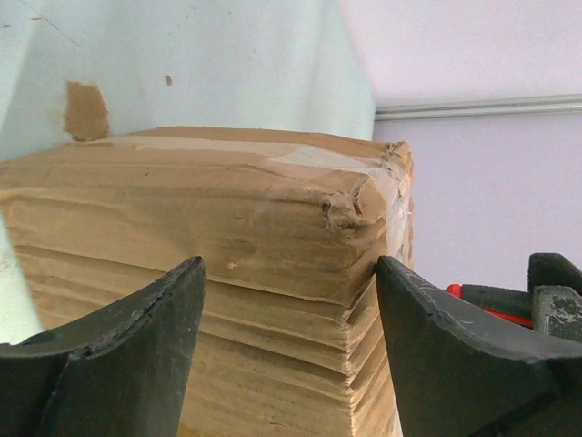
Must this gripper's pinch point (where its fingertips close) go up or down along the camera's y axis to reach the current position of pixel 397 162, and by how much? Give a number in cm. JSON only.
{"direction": "up", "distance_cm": 4.3}

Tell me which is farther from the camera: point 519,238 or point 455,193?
point 455,193

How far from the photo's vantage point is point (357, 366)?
13.8 cm

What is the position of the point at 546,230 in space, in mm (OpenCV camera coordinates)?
(531, 25, 797)

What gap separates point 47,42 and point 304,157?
0.632 ft

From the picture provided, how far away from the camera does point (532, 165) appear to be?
2.772 ft

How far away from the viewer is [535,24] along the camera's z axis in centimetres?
66.9

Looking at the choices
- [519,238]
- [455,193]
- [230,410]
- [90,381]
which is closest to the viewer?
[90,381]

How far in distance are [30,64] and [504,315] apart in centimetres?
28.9

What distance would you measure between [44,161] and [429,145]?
897mm

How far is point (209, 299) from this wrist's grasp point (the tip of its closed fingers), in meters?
0.034

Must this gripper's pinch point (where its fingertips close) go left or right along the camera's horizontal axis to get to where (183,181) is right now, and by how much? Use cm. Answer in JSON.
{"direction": "left", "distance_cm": 4.0}

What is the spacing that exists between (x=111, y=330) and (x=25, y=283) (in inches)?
7.65

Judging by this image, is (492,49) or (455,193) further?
(455,193)

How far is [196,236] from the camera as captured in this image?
14.6cm

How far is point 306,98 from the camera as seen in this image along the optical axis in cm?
58.8

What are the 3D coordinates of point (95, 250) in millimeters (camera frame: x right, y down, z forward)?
(-91, 15, 182)

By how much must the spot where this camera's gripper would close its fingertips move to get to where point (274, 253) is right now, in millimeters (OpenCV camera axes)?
(-5, -6, -17)

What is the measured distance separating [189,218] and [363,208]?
2.54 inches

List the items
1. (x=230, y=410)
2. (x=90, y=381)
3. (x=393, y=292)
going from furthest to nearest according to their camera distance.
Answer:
(x=230, y=410) → (x=393, y=292) → (x=90, y=381)

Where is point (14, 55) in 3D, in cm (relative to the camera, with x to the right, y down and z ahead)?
(-15.7, -9.3, 22.2)

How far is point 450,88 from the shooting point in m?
0.879

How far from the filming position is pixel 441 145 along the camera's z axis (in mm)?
939

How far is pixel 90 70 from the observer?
26.5 cm

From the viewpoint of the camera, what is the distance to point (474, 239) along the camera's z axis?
848 mm

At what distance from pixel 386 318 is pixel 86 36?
0.263 m

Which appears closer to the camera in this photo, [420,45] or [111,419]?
[111,419]
